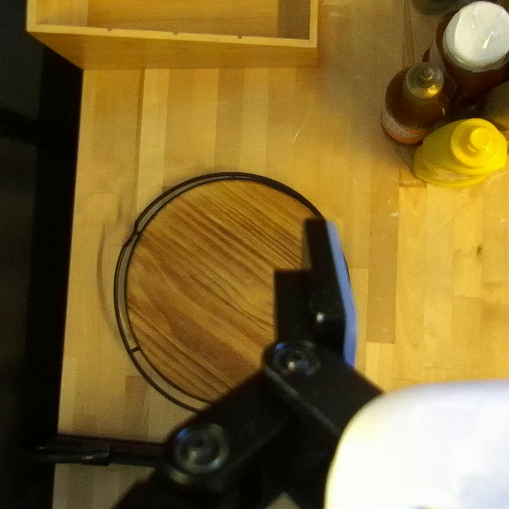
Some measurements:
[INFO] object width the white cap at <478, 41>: 5.5 centimeters
